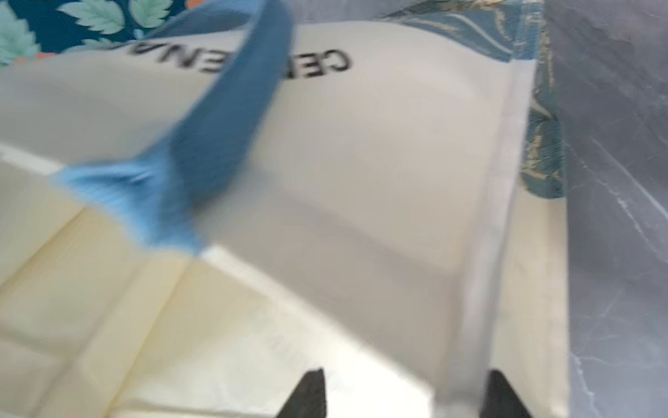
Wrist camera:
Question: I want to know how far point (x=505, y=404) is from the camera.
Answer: 79 mm.

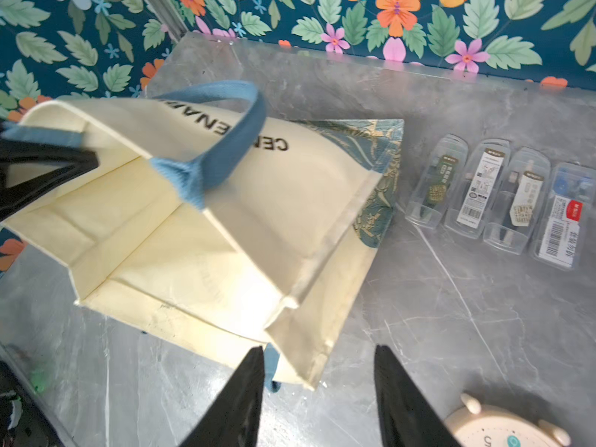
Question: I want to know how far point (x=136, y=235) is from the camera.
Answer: 310 mm.

